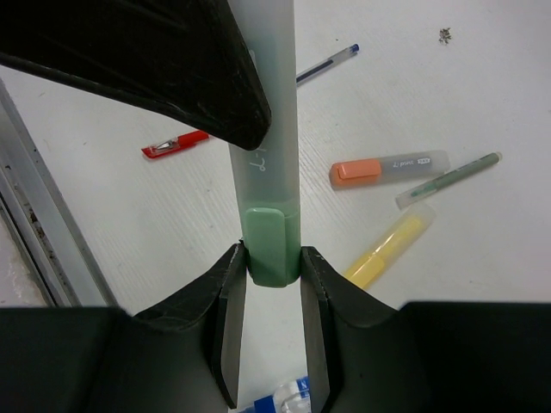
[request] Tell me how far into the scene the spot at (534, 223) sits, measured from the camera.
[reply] About 332 millimetres
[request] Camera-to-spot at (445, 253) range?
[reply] About 322 millimetres
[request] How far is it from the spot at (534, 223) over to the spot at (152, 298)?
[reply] About 373 millimetres
